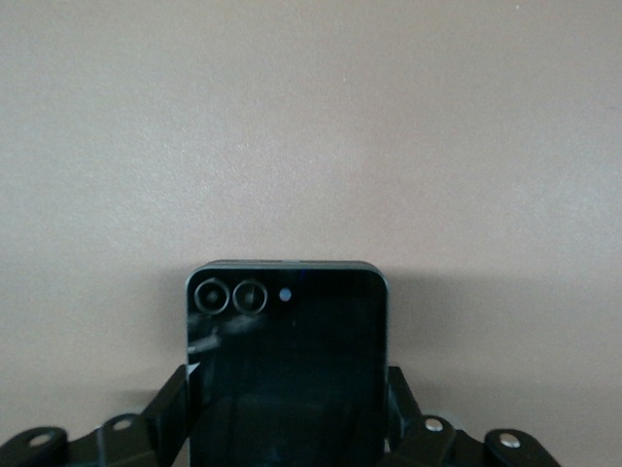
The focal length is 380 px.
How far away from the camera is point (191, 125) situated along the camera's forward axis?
0.494ft

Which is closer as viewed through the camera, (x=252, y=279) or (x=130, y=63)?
(x=252, y=279)

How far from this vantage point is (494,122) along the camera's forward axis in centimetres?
16.2

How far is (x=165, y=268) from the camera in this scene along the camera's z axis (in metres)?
0.150

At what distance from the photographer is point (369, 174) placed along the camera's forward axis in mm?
158

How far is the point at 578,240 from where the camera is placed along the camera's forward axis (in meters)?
0.166

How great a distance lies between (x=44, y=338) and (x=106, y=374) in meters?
0.028

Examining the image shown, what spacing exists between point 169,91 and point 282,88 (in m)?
0.045

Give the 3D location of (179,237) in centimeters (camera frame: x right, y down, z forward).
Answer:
(-5.4, 0.0, 15.1)

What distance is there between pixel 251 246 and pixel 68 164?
0.256 ft

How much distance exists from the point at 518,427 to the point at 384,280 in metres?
0.101

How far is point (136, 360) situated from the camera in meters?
0.149

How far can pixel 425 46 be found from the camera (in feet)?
0.522

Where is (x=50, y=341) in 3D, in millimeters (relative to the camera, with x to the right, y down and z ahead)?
(-103, 41, 146)

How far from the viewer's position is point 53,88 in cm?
14.6

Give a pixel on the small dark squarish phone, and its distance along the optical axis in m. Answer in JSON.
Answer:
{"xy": [287, 349], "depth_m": 0.129}

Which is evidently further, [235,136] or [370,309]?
[235,136]

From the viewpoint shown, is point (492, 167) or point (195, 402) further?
point (492, 167)
